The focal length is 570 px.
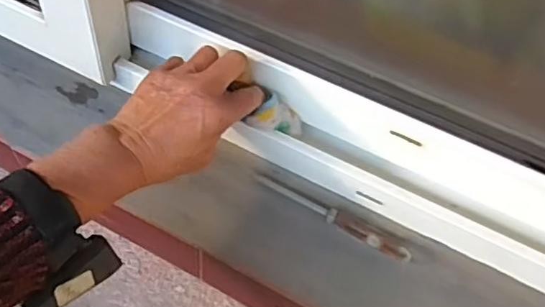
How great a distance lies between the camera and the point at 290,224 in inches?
19.23

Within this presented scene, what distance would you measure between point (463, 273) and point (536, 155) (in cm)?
11.6

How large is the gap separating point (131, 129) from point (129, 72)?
0.131 metres

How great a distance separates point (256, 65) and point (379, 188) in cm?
14.6

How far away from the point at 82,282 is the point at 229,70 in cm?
18.8

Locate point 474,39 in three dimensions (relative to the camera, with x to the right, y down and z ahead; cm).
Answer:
(23.2, -13.3, 67.7)

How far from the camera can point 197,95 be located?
42.1 centimetres

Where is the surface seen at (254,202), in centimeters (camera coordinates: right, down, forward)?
(-1.6, 4.1, 48.9)

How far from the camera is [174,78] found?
431mm

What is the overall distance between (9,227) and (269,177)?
0.230 m

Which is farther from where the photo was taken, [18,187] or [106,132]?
[106,132]

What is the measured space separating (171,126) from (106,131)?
4.7 centimetres

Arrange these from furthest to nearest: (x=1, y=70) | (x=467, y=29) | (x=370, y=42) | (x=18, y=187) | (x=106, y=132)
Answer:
1. (x=370, y=42)
2. (x=467, y=29)
3. (x=1, y=70)
4. (x=106, y=132)
5. (x=18, y=187)

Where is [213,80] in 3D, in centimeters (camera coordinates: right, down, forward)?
(-4.5, -5.5, 42.8)

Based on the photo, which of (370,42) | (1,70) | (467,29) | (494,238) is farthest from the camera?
(370,42)

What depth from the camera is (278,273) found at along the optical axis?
479mm

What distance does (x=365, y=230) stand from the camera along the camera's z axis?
19.25 inches

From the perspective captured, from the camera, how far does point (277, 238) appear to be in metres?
0.484

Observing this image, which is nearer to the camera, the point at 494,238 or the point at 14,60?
the point at 494,238

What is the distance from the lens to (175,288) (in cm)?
58.5

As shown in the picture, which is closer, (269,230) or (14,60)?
(269,230)

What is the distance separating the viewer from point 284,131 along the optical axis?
1.615 ft

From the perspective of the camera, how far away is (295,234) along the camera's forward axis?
1.595 feet
